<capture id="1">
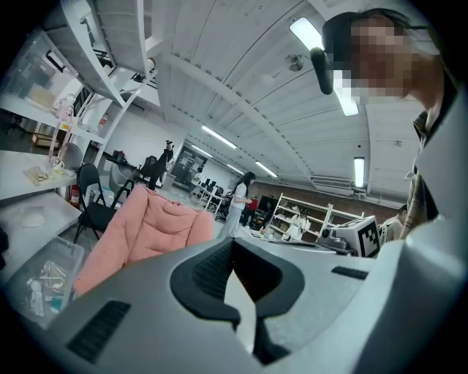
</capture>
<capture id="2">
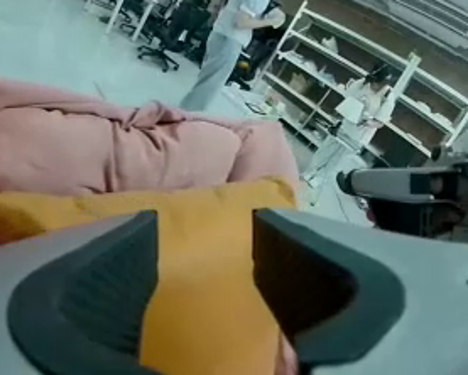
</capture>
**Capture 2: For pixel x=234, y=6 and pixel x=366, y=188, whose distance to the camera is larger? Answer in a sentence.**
It would be pixel x=234, y=6.

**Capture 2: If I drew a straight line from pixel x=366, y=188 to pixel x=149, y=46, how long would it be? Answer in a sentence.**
That's roughly 12.6 ft.

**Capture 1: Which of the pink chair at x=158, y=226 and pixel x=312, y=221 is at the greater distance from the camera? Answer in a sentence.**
Pixel x=312, y=221 is the more distant one.

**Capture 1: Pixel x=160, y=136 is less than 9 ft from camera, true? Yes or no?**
no

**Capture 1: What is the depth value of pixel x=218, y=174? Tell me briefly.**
Estimated at 16.7 ft.

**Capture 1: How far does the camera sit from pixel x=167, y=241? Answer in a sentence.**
Its depth is about 2.1 ft.

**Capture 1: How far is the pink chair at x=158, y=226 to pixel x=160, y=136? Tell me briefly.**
Estimated: 14.6 ft.

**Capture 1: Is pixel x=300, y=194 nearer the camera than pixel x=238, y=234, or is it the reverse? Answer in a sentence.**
Pixel x=238, y=234 is closer to the camera.

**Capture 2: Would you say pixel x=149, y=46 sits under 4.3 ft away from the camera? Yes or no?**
no

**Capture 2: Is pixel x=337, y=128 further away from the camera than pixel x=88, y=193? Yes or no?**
yes

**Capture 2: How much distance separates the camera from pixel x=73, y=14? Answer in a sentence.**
I'd estimate 8.6 ft.

